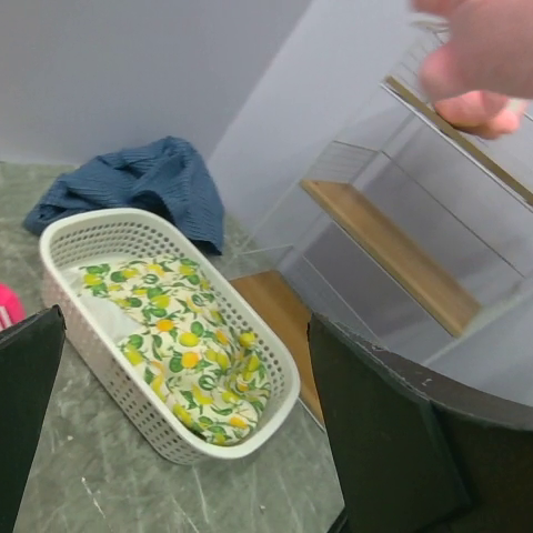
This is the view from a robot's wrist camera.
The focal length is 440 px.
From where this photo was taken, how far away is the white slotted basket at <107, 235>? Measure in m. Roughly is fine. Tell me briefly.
Roughly 0.62 m.
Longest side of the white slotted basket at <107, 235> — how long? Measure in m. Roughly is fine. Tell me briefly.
Probably 0.35 m.
